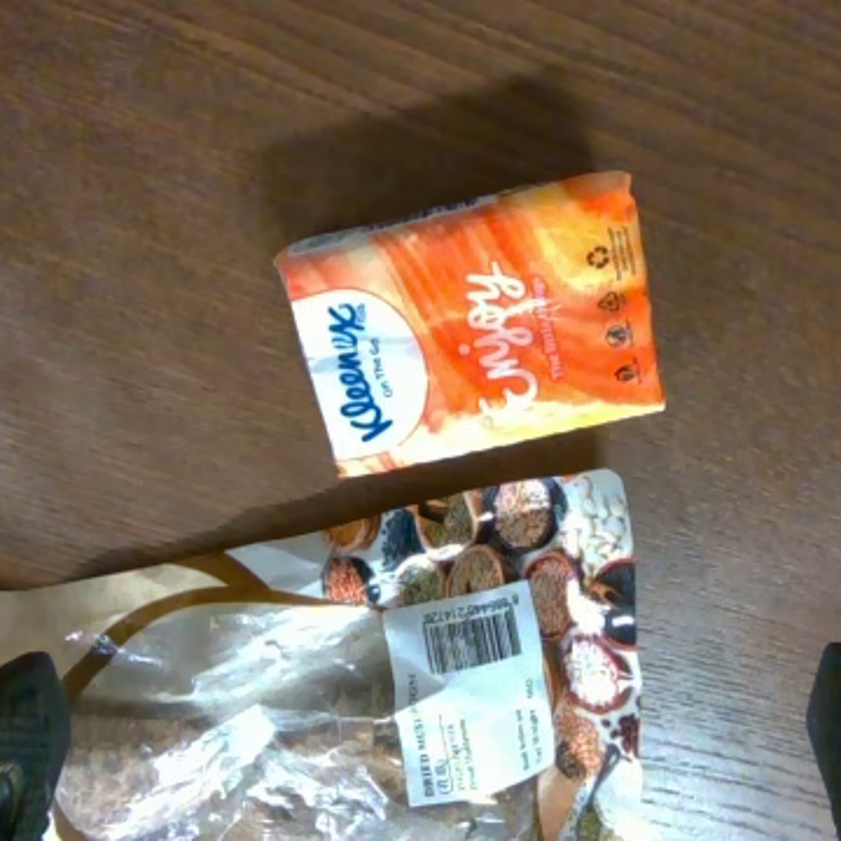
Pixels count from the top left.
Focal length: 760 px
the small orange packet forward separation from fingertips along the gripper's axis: 8.1 centimeters
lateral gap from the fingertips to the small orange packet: right 0.6 centimeters
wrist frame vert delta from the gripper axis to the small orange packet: up 2.4 centimeters
